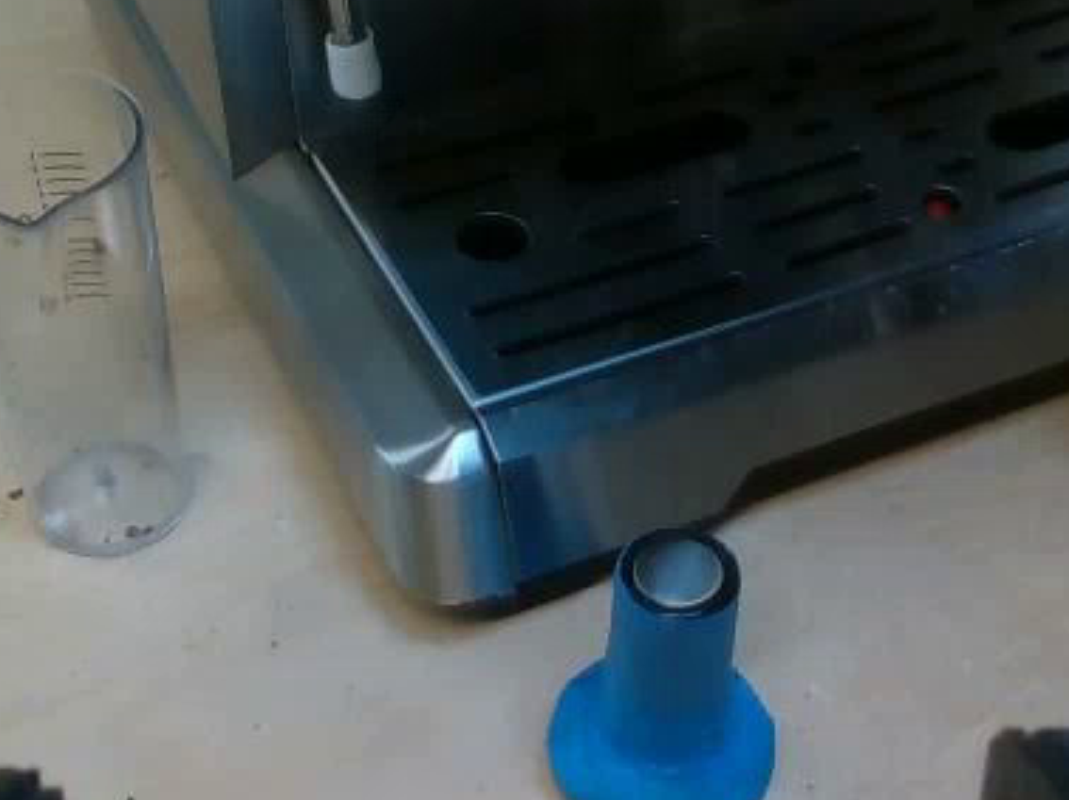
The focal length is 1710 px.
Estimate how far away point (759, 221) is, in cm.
43.5
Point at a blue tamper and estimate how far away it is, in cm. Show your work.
Pixel: (663, 733)
Endpoints: (564, 693), (753, 693)
Size in the image = 753 − 564 = 189 px
True size ≈ 4.2 cm
Depth = focal length × true size ÷ size in the image = 1710 × 4.2 ÷ 189 = 38.0 cm
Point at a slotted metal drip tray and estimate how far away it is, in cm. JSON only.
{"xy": [555, 241], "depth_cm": 43.0}
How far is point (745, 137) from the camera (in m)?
0.462
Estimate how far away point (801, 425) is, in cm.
41.6
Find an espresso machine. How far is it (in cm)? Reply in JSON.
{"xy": [651, 139], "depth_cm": 46.2}
